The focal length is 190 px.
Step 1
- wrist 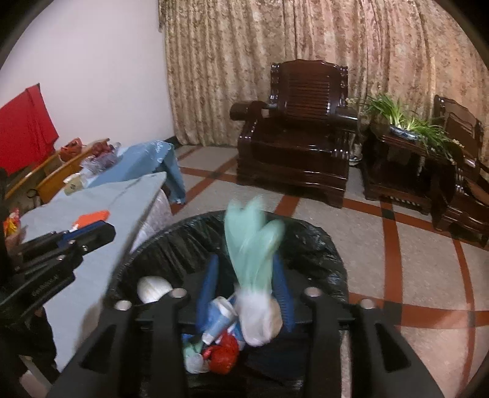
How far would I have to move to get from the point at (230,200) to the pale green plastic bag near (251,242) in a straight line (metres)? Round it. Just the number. 1.20
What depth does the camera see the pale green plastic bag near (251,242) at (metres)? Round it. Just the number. 0.12
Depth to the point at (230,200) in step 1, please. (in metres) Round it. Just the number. 1.31
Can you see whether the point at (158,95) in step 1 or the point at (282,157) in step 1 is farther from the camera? point at (158,95) in step 1
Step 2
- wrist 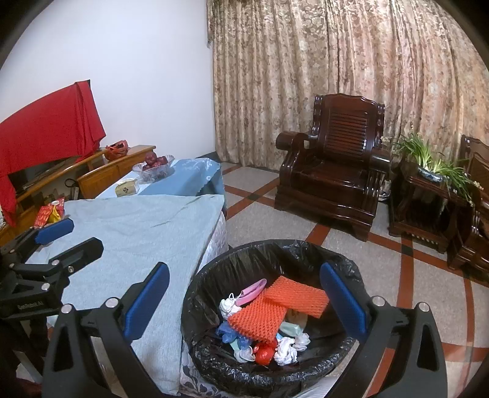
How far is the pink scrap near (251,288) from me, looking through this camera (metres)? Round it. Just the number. 0.40
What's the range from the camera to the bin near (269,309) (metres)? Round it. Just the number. 0.35
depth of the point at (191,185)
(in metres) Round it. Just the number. 0.97
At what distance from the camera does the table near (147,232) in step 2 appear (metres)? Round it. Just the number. 0.55
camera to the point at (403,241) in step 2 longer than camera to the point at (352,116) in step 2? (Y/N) N
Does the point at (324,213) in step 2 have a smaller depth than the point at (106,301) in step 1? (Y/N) N
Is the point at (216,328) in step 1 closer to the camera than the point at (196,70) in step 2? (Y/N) Y
